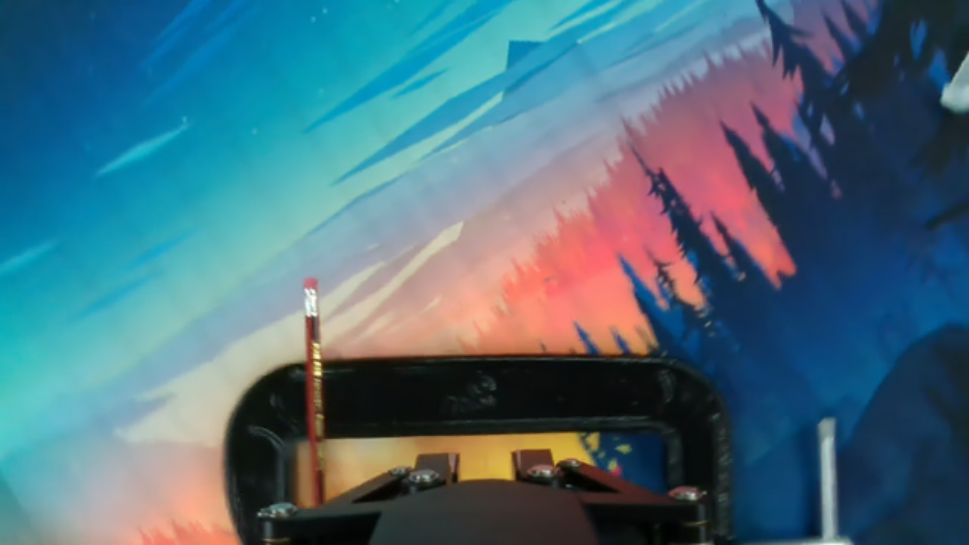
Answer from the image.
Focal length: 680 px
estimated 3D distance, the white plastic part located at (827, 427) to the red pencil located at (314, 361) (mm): 307
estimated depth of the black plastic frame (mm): 403
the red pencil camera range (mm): 355
